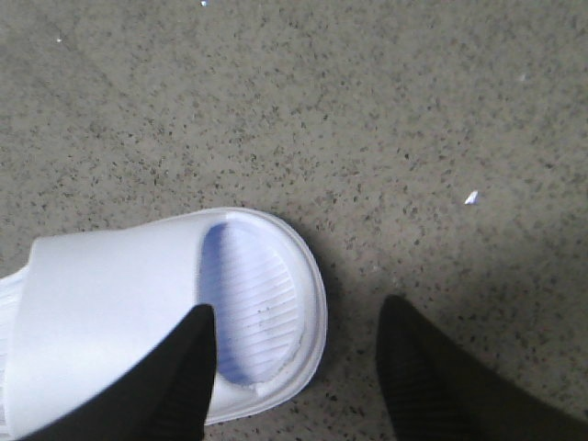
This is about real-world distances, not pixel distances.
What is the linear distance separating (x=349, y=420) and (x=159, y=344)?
120 millimetres

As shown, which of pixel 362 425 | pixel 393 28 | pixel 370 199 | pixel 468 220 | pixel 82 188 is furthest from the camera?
pixel 82 188

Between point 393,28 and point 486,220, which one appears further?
point 393,28

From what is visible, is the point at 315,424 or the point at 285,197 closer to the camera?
the point at 315,424

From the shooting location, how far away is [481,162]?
212 mm

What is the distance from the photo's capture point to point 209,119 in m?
0.28

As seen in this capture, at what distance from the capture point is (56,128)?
335 millimetres

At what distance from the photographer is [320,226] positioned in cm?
22.6

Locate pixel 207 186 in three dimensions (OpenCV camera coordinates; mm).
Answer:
(-53, -14, 261)

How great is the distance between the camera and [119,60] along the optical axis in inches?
13.57

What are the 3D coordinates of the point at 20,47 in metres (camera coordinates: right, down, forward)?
(-0.247, -0.146, 0.404)

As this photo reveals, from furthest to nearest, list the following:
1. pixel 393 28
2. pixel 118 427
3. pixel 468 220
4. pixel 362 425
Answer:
pixel 393 28
pixel 468 220
pixel 362 425
pixel 118 427

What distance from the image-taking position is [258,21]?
0.31 metres

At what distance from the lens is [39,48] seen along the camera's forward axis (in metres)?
0.39

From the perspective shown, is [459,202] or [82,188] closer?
[459,202]

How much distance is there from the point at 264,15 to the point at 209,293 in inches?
8.12

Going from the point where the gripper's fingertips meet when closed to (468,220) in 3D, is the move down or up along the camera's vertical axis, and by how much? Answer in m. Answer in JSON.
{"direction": "up", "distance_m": 0.027}

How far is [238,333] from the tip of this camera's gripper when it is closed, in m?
0.08

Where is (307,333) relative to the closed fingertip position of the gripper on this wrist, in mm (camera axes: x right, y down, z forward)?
(3, 17, 64)

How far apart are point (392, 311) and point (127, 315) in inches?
4.85

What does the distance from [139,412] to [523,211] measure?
17.9 cm

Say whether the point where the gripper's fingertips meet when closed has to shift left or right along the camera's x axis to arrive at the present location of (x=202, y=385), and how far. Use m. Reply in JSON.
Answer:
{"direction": "left", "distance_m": 0.021}

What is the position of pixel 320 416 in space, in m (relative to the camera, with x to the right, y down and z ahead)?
(0.009, 0.086, 0.189)

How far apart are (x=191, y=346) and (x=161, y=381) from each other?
1.2 centimetres

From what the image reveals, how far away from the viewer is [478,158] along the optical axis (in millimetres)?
213

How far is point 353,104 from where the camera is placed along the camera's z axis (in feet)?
0.83

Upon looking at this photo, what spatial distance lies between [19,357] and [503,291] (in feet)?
0.64
